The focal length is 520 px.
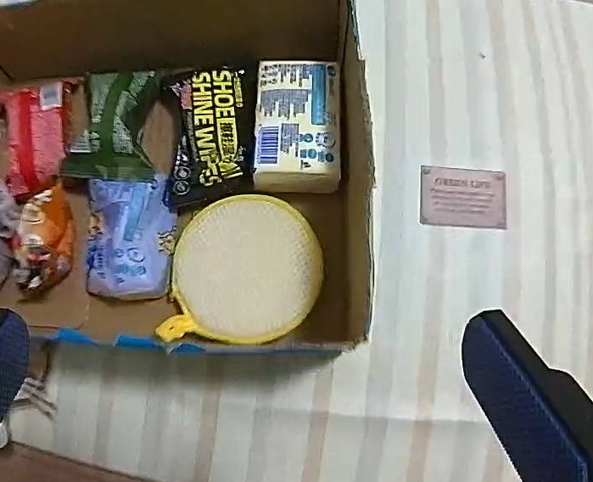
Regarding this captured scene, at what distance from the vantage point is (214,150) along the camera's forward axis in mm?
366

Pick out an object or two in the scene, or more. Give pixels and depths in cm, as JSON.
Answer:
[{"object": "orange packet", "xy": [45, 241], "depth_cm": 34.2}, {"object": "open cardboard box", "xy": [353, 62], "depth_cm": 31.7}, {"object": "red packet", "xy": [34, 131], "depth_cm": 36.9}, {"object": "green packet", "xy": [112, 121], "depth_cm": 34.6}, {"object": "round yellow sponge", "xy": [248, 266], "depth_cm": 35.5}, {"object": "small label", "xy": [463, 195], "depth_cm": 38.9}]

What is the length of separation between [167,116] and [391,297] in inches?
8.90

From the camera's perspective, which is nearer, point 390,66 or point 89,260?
point 89,260

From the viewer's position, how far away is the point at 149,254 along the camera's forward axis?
35.3 cm

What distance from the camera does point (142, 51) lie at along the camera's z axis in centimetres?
38.6

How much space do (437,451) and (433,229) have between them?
6.54 inches

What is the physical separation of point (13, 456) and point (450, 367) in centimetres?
34.9

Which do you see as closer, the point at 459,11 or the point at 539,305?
the point at 539,305

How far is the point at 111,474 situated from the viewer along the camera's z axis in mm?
353

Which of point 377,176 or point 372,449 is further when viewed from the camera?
point 377,176

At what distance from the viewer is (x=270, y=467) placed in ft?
1.16

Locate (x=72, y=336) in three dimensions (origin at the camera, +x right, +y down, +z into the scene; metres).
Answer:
(-0.119, 0.055, 0.262)

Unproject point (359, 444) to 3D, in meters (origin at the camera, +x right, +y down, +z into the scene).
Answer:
(0.047, 0.147, 0.355)

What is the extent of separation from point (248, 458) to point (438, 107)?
12.08 inches

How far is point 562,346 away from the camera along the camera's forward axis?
1.184ft

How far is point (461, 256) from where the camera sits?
379mm

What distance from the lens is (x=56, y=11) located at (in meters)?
0.34
